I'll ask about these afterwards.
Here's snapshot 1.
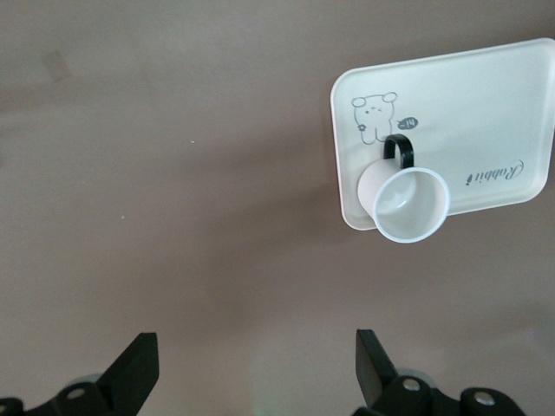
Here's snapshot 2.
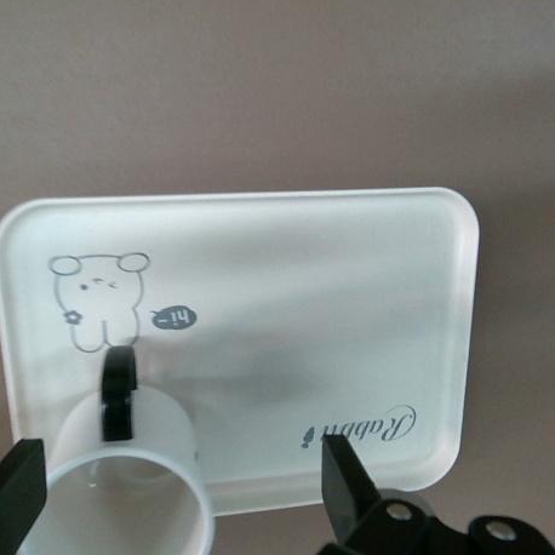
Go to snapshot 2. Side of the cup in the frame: left.
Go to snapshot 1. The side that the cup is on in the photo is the right.
